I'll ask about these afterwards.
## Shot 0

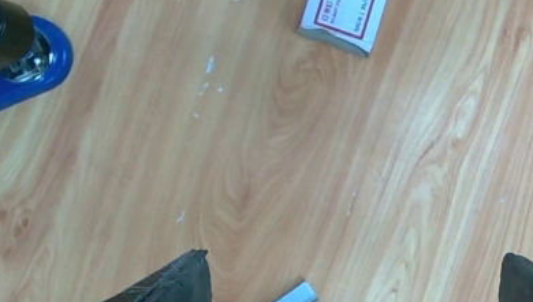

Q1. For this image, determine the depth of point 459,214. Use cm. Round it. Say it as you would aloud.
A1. thirty-one centimetres

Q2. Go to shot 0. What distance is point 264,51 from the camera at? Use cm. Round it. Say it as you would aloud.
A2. thirty-two centimetres

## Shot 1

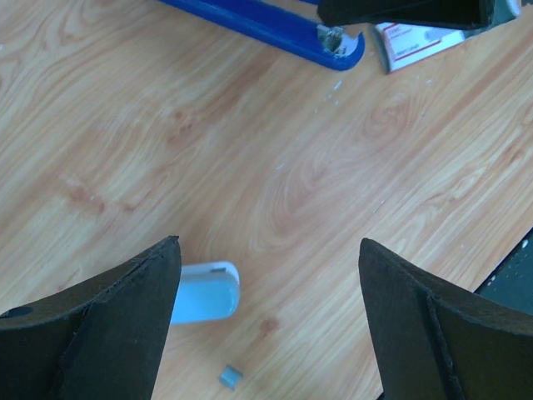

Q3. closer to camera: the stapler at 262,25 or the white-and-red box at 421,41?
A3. the stapler

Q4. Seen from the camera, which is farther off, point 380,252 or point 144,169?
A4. point 144,169

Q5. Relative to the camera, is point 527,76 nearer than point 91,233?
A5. nope

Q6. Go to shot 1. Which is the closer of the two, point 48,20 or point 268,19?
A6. point 268,19

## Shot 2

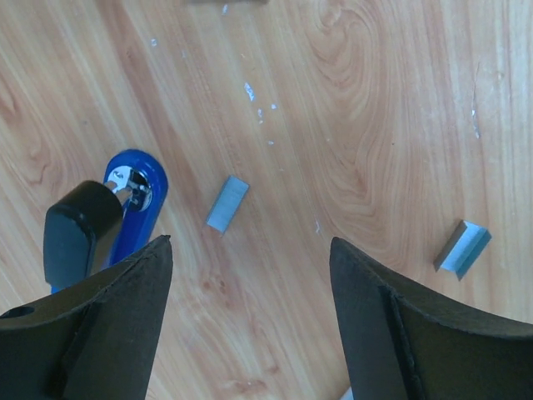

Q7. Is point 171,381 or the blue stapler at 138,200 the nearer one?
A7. the blue stapler at 138,200

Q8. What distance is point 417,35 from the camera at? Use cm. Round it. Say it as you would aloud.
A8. fifteen centimetres

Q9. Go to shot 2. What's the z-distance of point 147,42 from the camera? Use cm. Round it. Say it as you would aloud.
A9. eighteen centimetres

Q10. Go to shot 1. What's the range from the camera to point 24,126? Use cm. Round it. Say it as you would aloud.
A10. twenty-six centimetres

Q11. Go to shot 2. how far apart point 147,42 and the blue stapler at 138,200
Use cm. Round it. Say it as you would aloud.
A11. eight centimetres

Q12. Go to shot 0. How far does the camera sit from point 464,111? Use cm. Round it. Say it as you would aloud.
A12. thirty-two centimetres

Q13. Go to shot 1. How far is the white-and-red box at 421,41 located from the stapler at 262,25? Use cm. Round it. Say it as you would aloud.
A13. fourteen centimetres

